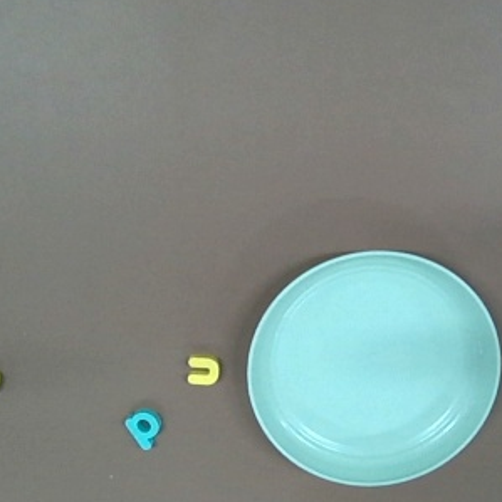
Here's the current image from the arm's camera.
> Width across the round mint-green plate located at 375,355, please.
~7.7 inches
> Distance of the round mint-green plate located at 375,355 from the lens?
~20.7 inches
